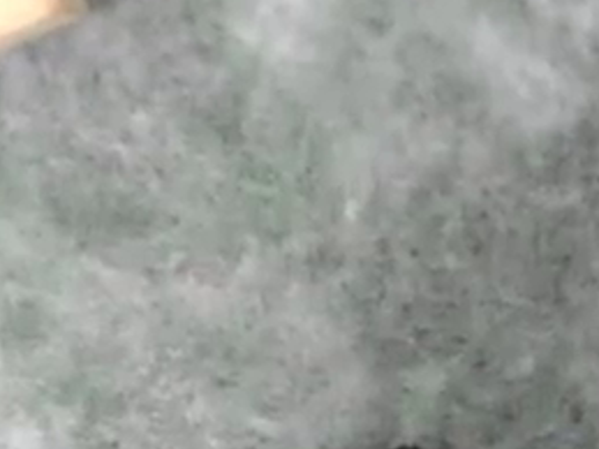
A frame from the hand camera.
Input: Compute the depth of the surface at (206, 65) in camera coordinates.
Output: 0.12 m
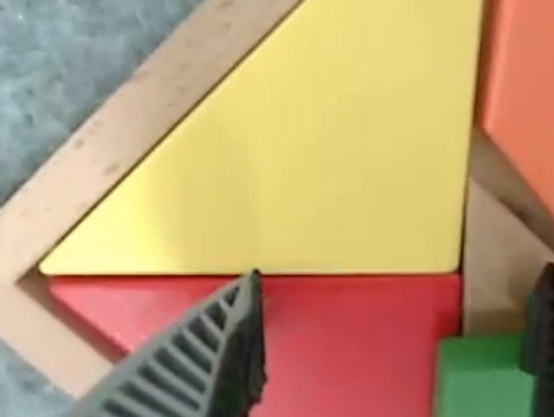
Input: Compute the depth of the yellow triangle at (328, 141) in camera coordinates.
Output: 0.11 m
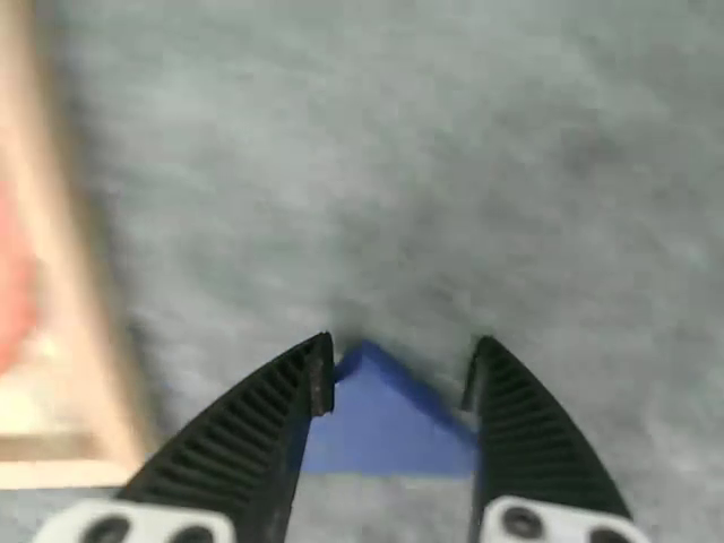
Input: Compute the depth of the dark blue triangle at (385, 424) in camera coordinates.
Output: 0.12 m
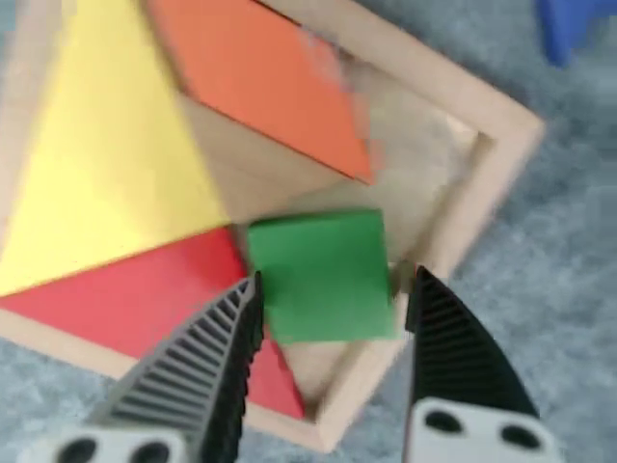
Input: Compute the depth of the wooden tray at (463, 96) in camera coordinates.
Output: 0.11 m
